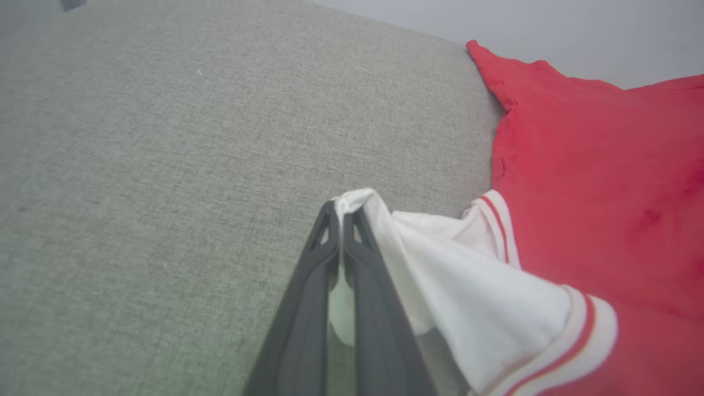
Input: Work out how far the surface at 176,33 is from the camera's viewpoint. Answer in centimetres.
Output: 22 centimetres
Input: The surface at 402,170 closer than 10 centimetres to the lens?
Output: nope
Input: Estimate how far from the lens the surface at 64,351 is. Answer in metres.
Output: 0.09 metres
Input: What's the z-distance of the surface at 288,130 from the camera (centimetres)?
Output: 17 centimetres
